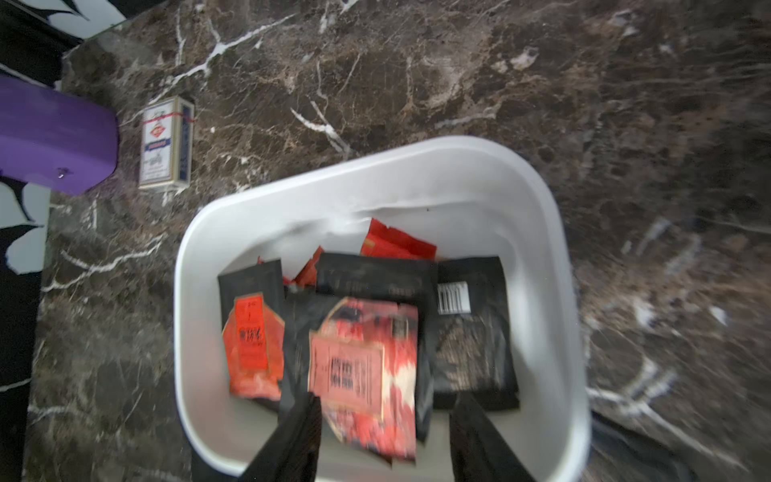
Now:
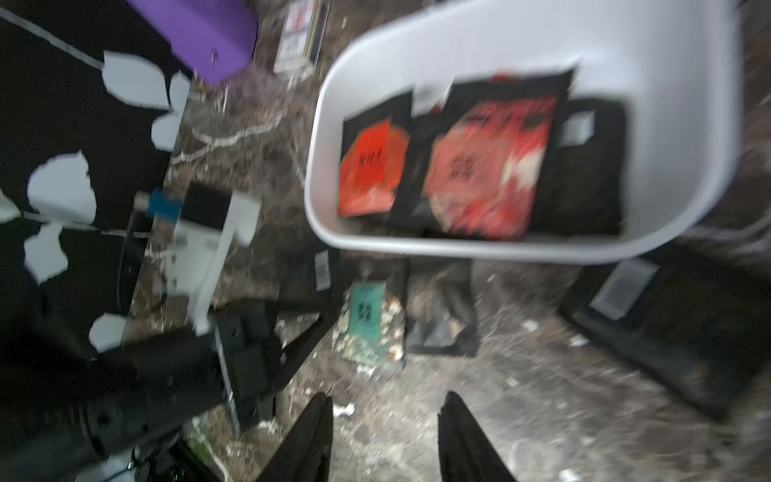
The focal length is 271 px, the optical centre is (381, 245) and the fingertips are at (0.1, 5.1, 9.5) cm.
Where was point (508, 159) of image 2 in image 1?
[384, 370]
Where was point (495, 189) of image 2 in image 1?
[378, 403]
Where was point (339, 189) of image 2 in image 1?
[227, 362]
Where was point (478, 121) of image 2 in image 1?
[348, 320]
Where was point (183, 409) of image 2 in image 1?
out of view
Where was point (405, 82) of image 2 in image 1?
[280, 224]
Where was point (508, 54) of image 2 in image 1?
[380, 198]
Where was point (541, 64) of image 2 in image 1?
[417, 204]
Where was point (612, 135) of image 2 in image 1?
[494, 299]
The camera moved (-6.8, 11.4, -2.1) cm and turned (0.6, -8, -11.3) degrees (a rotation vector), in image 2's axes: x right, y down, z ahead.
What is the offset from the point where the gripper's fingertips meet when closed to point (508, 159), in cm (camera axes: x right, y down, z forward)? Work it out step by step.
In image 1: (384, 370)
Lens distortion: small
With the camera's turn undone = (384, 370) rotated by (-0.6, 8, 11.3) degrees = (397, 376)
Disparity in y = 376 - 159 = 217 px
Pixels from centre = 376 - 245 = 131 px
Depth = (focal length × move down - pixels from centre × move ahead) / disparity = (271 × 11.4 - 131 × (-2.1)) / 217 = (3089.4 - (-275.1)) / 217 = 3364.5 / 217 = 15.5 cm
Right of the camera ≈ 7.3 cm
Down from the camera ≈ -4.6 cm
Offset = (right, down, depth) - fingertips = (7.3, -4.6, 15.5) - (0.1, 5.1, 9.5) = (7.2, -9.7, 6.0) cm
Is that point where the fingertips would close? no
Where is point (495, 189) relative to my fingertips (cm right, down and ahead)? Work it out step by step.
In image 1: (378, 403)
Lens distortion: small
With the camera's turn undone = (378, 403) rotated by (-0.6, 8, 11.3) degrees = (384, 407)
Disparity in y = 407 - 189 = 218 px
Pixels from centre = 407 - 245 = 162 px
Depth = (focal length × move down - pixels from centre × move ahead) / disparity = (271 × 11.4 - 162 × (-2.1)) / 218 = (3089.4 - (-340.2)) / 218 = 3429.6 / 218 = 15.7 cm
Right of the camera ≈ 6.7 cm
Down from the camera ≈ -3.1 cm
Offset = (right, down, depth) - fingertips = (6.7, -3.1, 15.7) - (0.1, 5.1, 9.5) = (6.6, -8.2, 6.2) cm
Is that point where the fingertips would close? no
